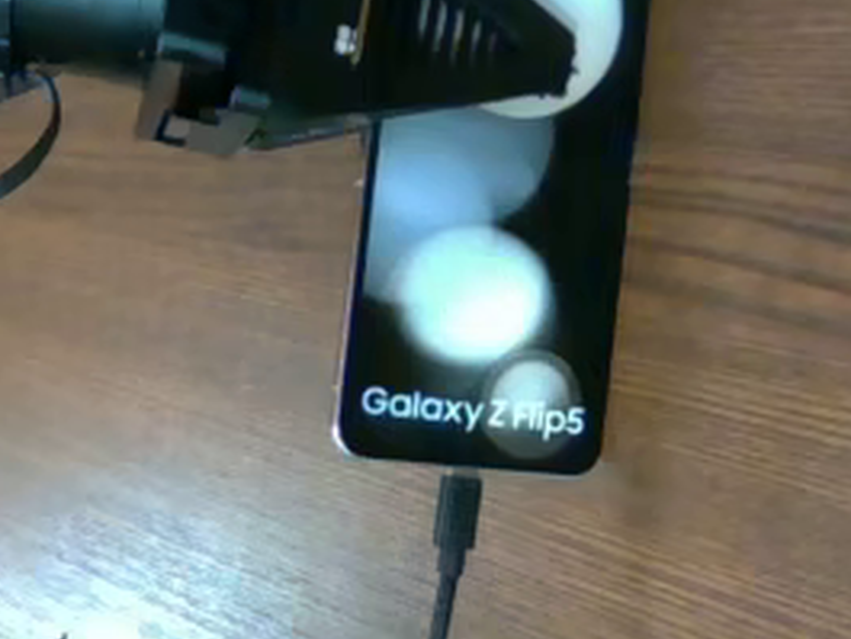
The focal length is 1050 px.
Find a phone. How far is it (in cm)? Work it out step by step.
Location: (496, 181)
Edge pixels: (378, 128), (630, 157)
Size in the image = √((630 - 378)² + (157 - 128)²) = 254 px
Physical size ≈ 6.7 cm
Distance from the camera = focal length · physical size / size in the image = 1050 · 6.7 / 254 = 27.7 cm
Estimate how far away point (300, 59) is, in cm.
23.0
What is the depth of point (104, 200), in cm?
40.6
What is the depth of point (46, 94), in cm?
43.4
